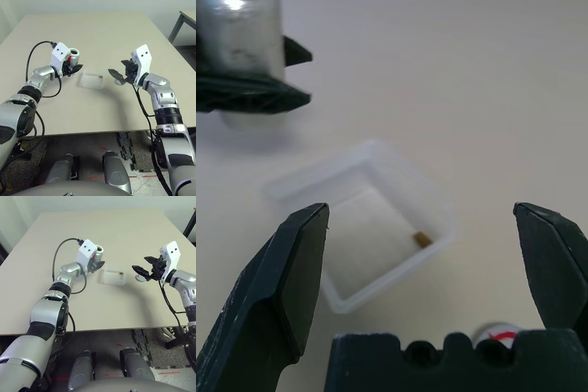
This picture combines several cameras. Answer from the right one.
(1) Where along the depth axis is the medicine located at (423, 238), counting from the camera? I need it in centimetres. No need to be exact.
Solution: 25cm
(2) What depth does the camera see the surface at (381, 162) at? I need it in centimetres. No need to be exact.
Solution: 31cm
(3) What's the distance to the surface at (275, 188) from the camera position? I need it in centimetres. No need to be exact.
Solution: 29cm
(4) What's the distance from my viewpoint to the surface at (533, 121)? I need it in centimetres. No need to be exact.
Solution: 38cm
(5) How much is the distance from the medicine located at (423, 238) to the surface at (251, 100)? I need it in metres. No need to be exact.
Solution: 0.17m
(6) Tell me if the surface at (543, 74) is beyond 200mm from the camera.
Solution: Yes
